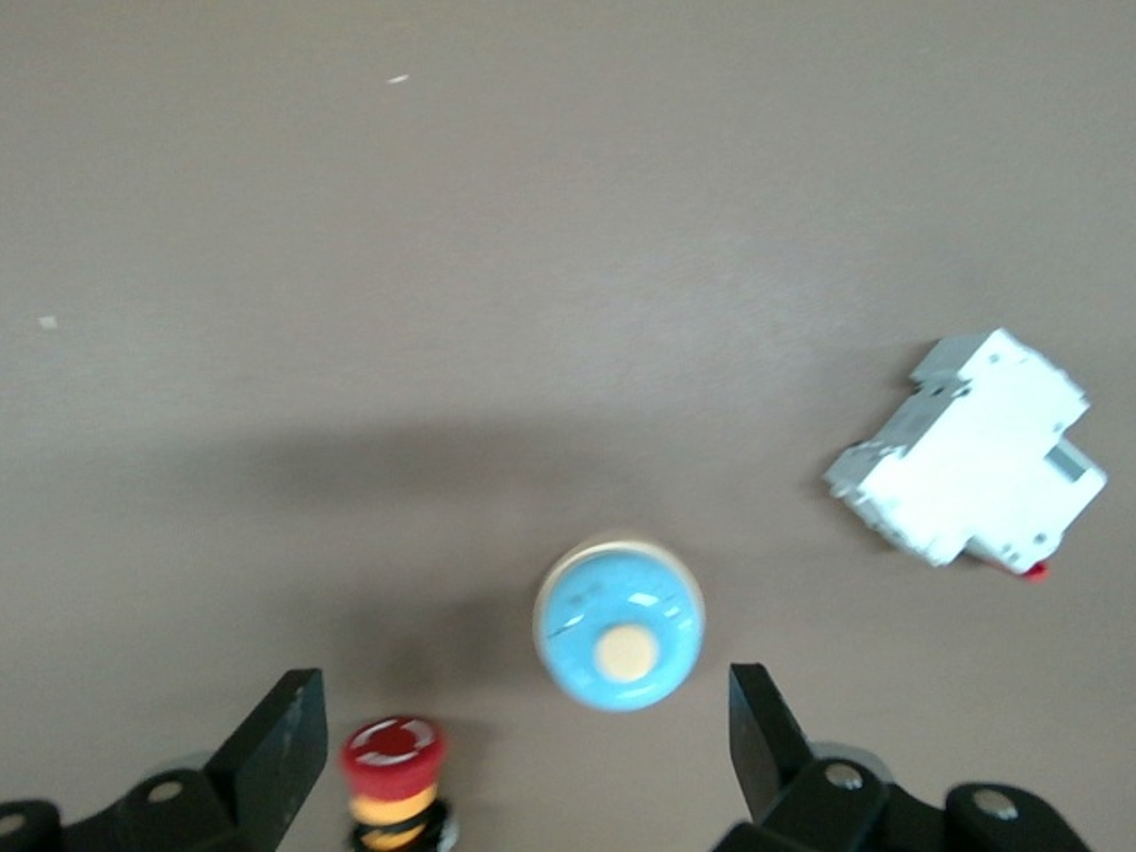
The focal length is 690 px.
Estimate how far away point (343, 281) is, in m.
0.267
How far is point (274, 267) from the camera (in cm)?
26.7
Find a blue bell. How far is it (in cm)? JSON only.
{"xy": [618, 627], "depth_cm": 23.5}
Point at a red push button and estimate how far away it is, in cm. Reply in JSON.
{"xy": [393, 755], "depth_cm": 25.3}
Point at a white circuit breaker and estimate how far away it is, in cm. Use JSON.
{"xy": [966, 453], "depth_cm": 23.7}
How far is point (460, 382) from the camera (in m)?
0.270
